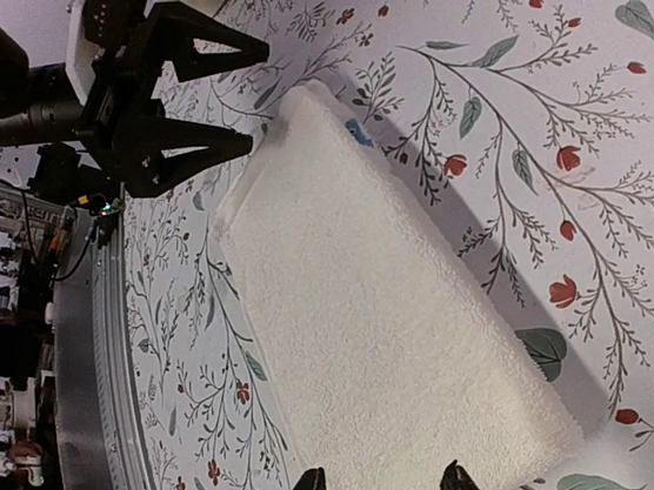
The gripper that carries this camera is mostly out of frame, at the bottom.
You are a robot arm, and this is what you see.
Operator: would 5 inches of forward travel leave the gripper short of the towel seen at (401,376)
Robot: No.
